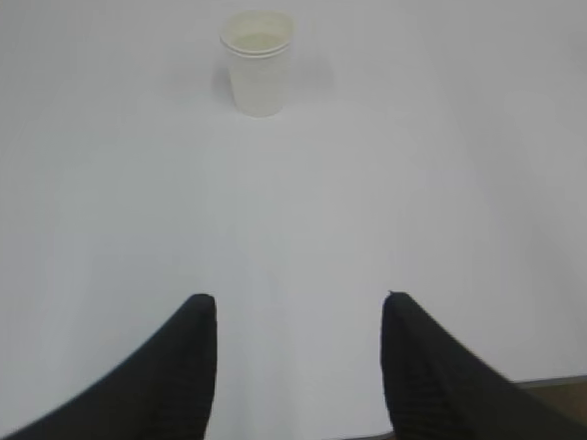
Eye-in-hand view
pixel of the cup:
(259, 62)
